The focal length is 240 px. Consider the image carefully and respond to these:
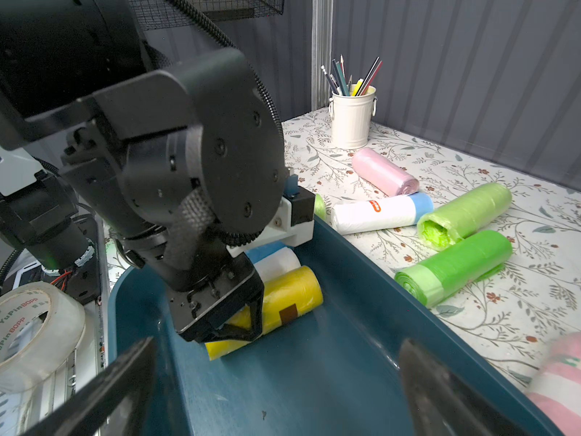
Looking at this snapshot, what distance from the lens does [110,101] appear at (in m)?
0.090

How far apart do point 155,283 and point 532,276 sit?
472 millimetres

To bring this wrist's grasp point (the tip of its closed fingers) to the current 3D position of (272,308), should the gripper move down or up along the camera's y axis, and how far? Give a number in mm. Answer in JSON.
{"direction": "down", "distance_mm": 37}

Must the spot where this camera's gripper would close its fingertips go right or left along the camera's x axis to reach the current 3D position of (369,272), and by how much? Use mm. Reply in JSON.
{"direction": "right", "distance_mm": 84}

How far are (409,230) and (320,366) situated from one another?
0.244 metres

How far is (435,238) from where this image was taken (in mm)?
367

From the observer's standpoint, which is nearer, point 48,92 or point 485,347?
point 48,92

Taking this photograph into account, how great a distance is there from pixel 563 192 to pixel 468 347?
0.425 m

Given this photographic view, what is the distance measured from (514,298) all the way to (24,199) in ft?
1.994

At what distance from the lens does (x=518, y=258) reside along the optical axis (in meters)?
0.344

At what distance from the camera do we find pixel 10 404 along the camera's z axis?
9.64 inches

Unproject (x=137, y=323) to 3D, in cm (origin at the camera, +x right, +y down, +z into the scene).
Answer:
(-16.8, 10.8, 26.2)

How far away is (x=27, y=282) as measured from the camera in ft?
1.137

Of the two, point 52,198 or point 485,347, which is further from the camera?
point 52,198

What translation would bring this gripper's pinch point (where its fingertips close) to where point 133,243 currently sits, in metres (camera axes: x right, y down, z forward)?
(-0.091, -0.035, 0.048)

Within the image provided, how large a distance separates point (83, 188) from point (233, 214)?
8.9 cm

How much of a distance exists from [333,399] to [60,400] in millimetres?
282

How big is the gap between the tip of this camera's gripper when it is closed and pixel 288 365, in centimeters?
18.6

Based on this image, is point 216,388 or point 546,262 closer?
point 216,388

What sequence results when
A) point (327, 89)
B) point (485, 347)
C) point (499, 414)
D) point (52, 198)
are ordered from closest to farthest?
point (499, 414) < point (485, 347) < point (52, 198) < point (327, 89)

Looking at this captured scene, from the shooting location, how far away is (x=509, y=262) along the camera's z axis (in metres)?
0.341

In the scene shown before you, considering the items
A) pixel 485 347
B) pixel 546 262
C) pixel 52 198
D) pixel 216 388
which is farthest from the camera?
pixel 546 262

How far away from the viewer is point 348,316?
29.1cm

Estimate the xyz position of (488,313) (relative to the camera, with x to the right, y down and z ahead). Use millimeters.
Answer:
(227, 102, 294)

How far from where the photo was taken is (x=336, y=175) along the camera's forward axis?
20.50 inches

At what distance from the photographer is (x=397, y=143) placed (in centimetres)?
61.0

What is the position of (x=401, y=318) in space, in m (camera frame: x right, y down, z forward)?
(0.104, 0.088, 0.237)
